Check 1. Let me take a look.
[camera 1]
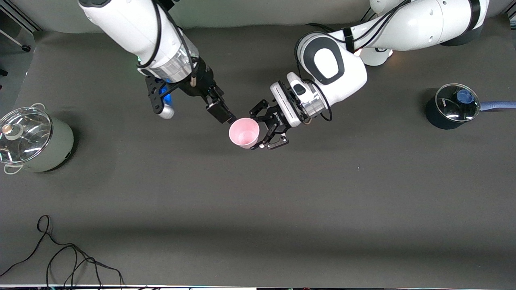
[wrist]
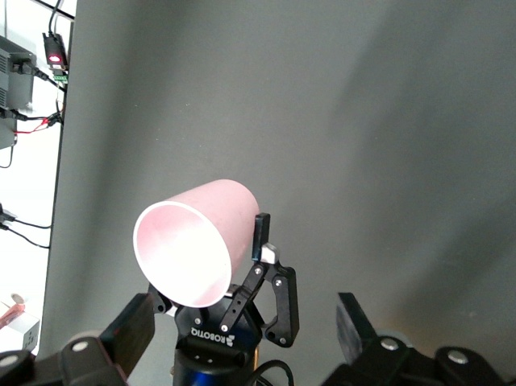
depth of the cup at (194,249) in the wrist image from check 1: 292 millimetres
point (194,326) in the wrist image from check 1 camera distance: 322 millimetres
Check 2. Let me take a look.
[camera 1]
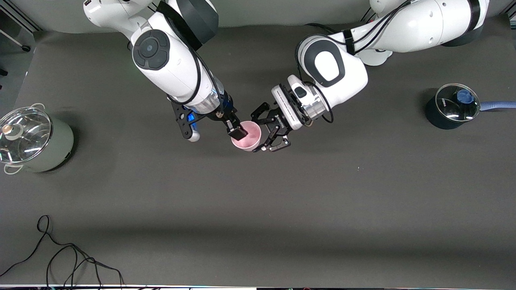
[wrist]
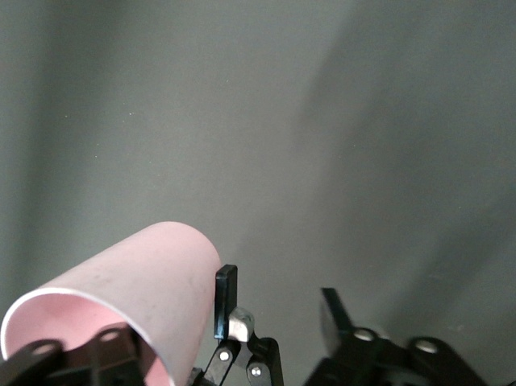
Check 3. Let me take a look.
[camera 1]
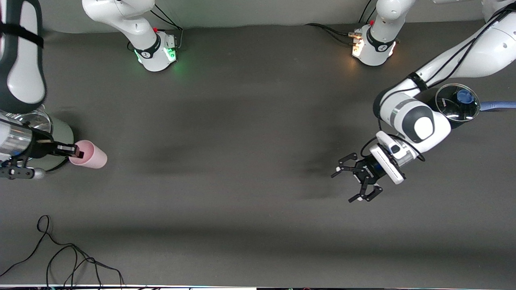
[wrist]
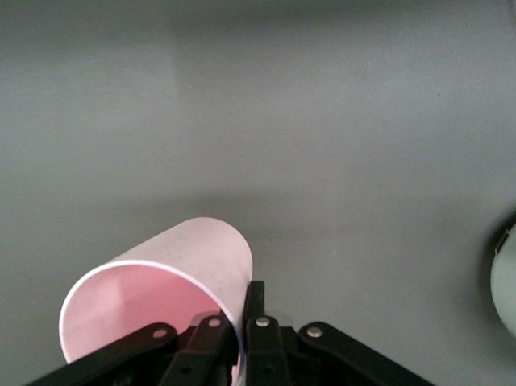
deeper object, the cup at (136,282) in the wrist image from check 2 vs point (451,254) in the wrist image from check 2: Point (451,254) in the wrist image from check 2
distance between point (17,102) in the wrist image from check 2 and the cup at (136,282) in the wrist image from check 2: 517 millimetres
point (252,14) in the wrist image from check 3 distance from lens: 391 millimetres
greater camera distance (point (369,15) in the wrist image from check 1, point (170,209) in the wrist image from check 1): Point (369,15) in the wrist image from check 1
